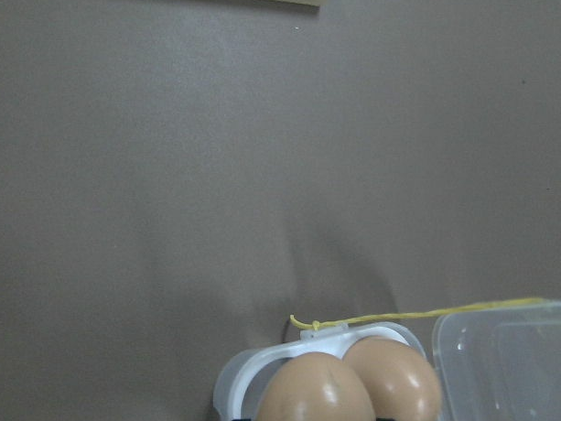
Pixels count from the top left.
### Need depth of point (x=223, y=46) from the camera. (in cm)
Its depth is about 26.0 centimeters.

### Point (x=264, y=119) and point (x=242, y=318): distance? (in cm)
Somewhere around 11.7 centimeters.

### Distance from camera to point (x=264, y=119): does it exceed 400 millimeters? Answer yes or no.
No.

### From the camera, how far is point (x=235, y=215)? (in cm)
About 23.3 centimeters.

